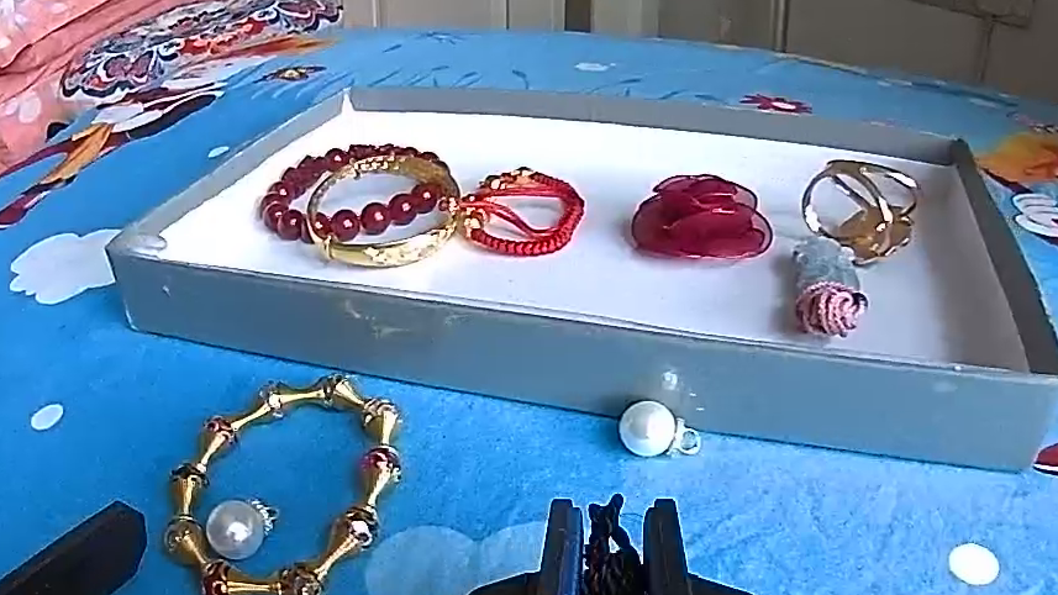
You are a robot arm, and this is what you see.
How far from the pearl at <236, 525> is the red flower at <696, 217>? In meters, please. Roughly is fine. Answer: 0.17
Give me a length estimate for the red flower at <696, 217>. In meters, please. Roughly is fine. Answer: 0.05
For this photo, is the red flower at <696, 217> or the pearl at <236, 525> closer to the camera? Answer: pearl
